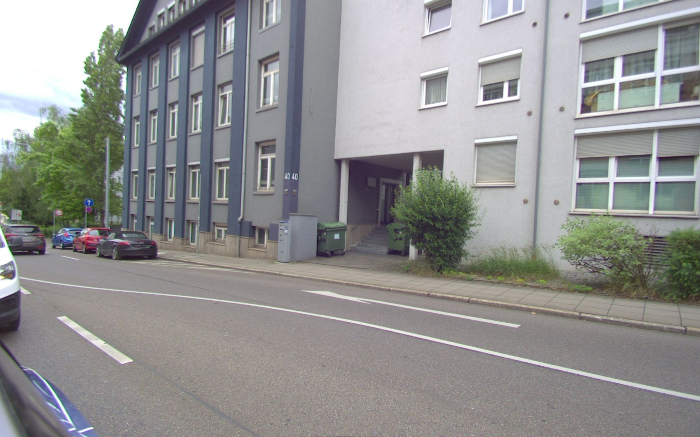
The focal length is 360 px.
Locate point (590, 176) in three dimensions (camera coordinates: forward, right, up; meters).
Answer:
(10.59, 7.15, 1.15)

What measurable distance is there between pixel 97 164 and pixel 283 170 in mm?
29436

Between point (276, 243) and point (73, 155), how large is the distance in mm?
31326

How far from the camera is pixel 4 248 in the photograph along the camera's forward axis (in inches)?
204

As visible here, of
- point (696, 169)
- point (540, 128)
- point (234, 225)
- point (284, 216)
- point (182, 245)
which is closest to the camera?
point (696, 169)

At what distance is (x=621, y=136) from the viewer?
10.1m

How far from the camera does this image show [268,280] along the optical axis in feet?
35.7

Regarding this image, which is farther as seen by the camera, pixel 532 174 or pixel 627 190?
pixel 532 174

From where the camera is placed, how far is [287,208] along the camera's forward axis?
49.5 feet

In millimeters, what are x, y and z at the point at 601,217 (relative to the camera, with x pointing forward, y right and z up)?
(8792, 6206, -17)

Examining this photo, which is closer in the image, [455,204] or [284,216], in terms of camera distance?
[455,204]

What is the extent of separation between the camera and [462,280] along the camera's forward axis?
32.8ft

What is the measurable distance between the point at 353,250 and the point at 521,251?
818 cm

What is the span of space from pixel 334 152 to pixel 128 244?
1041cm

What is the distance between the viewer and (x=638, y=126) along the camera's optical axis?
31.9ft

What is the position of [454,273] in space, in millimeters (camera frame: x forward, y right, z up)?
(10593, 3184, -1602)

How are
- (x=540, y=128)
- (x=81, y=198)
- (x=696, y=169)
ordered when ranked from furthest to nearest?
(x=81, y=198) > (x=540, y=128) > (x=696, y=169)

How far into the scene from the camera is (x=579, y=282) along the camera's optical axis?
9.14 meters

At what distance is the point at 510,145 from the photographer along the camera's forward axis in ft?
39.3

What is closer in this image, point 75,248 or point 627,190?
point 627,190

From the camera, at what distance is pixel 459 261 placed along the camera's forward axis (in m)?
10.9

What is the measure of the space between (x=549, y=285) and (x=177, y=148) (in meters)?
20.6

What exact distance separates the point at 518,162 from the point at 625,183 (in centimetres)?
280
